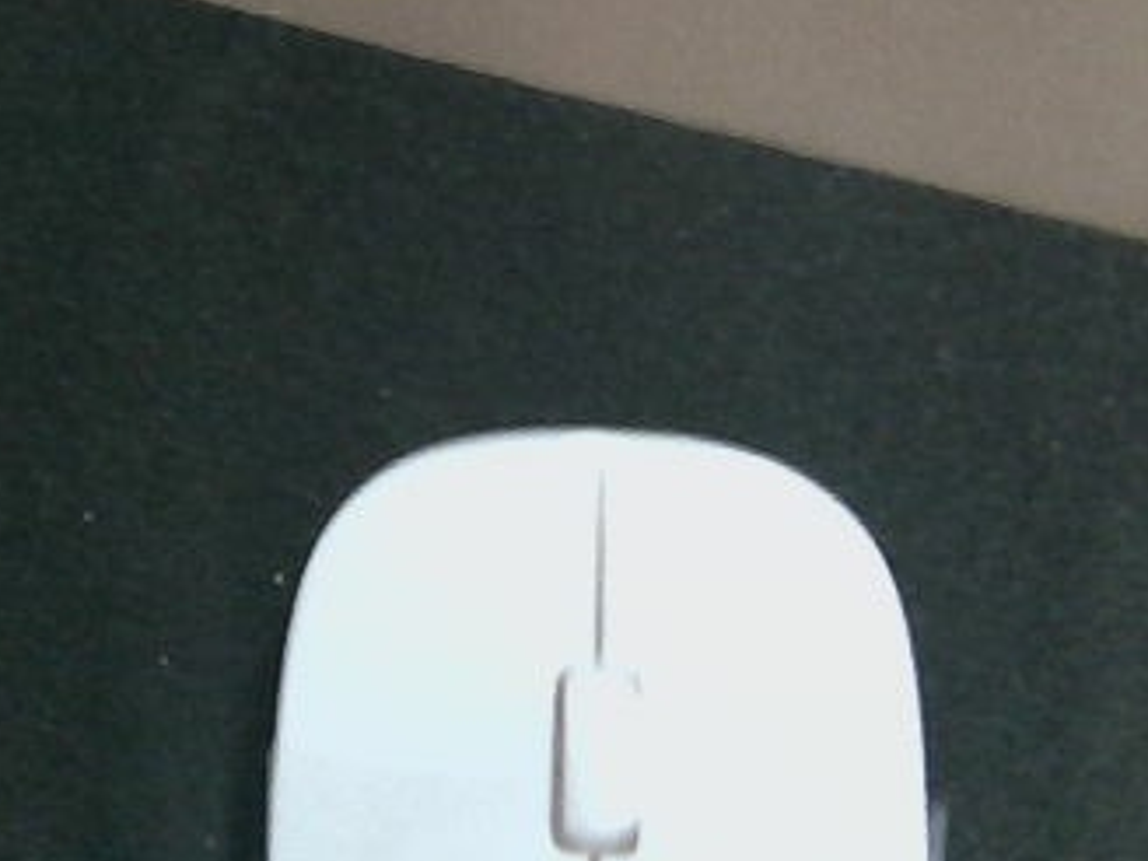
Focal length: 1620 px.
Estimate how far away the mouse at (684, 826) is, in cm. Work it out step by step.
Physical size ≈ 6.1 cm
Edge pixels: (267, 826), (929, 826)
Size in pixels = 929 - 267 = 662 px
Depth = focal length × physical size / size in pixels = 1620 × 6.1 / 662 = 14.9 cm
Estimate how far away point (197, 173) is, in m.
0.157
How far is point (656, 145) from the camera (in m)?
0.153
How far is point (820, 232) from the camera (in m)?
0.153
